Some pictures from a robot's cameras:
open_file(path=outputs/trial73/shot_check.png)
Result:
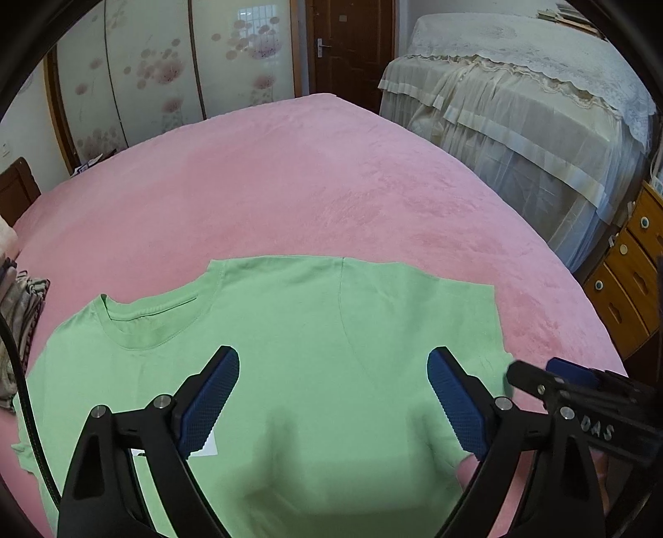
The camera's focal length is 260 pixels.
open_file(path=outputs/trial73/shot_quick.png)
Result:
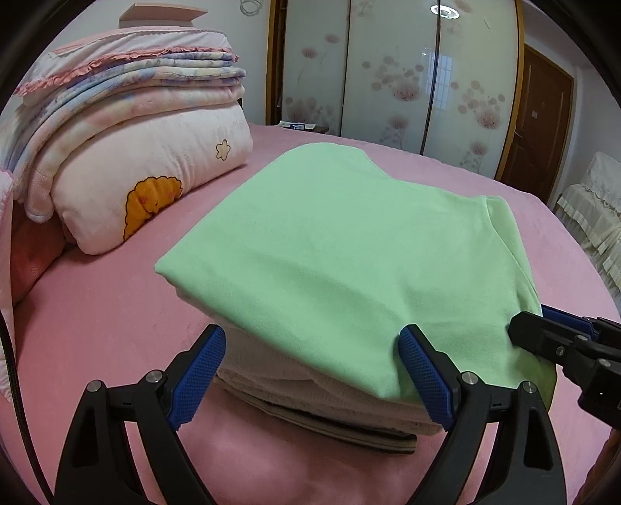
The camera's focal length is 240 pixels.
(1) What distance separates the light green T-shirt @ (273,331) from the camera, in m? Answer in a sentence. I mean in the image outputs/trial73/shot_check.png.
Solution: The light green T-shirt @ (273,331) appears at a camera distance of 0.199 m.
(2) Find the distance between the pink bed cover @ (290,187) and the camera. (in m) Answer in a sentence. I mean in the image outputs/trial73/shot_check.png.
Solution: The depth of the pink bed cover @ (290,187) is 0.362 m.
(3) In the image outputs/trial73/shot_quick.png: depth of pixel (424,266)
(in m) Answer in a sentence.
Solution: The range from the camera to pixel (424,266) is 0.138 m.
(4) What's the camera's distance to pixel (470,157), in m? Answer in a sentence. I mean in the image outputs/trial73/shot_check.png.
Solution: In camera coordinates, pixel (470,157) has a depth of 0.830 m.
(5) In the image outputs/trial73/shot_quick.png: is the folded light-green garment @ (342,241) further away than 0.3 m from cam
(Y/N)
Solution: N
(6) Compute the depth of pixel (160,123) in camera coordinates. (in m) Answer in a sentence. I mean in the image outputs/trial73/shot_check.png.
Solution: Pixel (160,123) lies at roughly 1.290 m from the camera.
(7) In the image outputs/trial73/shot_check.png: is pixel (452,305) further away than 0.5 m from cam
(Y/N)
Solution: N
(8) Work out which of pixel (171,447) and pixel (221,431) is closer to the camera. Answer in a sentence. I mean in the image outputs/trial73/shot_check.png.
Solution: Looking at pixel (171,447) and pixel (221,431), what sits nearer the lens is pixel (171,447).
